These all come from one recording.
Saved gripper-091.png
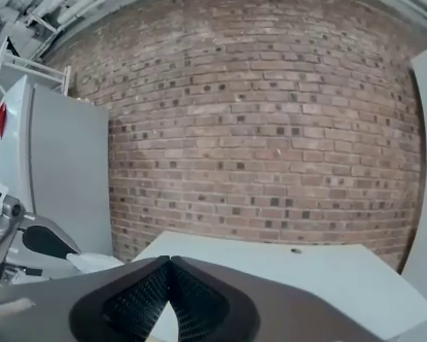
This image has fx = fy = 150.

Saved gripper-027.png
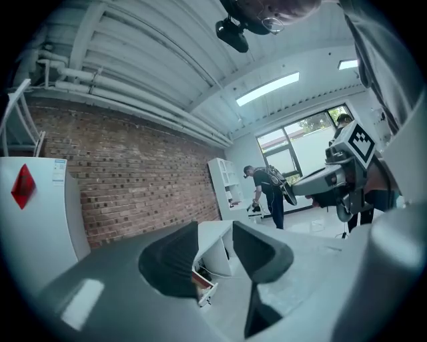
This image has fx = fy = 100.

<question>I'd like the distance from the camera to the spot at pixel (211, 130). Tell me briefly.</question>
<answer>Somewhere near 82.1 in.</answer>
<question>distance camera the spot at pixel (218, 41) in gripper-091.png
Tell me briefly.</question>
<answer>Roughly 30.6 in.</answer>
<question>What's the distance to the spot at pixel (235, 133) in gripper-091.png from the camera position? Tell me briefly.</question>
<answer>Depth: 31.6 in.</answer>
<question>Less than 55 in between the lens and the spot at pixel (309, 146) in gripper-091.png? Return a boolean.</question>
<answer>True</answer>
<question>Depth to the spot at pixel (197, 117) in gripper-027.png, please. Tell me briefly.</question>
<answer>It's roughly 83.0 in from the lens.</answer>
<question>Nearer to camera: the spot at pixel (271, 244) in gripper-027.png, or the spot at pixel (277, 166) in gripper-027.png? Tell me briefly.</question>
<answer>It looks like the spot at pixel (271, 244) in gripper-027.png is nearer.</answer>
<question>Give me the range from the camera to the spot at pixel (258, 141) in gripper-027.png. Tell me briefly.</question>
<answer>Somewhere near 122.3 in.</answer>
